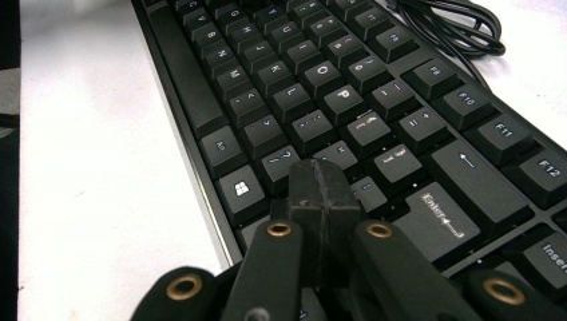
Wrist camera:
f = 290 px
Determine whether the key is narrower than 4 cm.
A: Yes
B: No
A
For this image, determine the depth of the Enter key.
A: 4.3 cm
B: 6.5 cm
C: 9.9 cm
C
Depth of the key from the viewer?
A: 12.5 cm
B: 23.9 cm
A
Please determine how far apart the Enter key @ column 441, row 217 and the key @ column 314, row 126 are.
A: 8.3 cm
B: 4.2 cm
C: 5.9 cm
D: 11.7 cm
C
